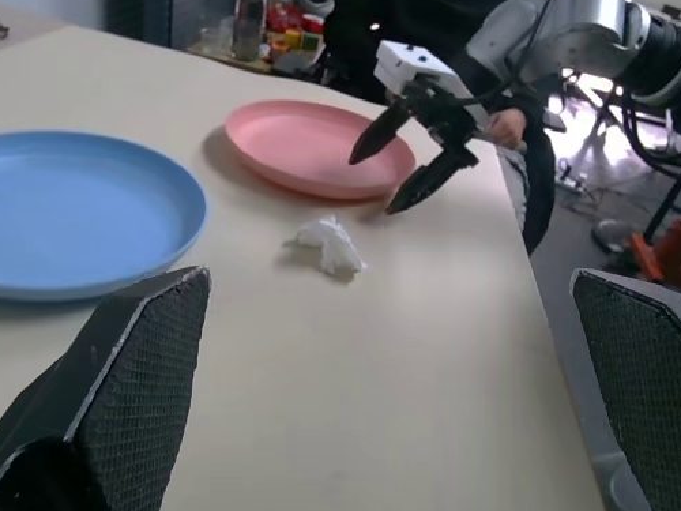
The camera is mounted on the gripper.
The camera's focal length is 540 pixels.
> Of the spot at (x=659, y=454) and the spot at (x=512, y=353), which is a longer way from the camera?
spot at (x=512, y=353)
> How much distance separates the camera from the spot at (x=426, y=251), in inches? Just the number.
17.2
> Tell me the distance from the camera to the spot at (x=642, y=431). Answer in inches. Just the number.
3.2
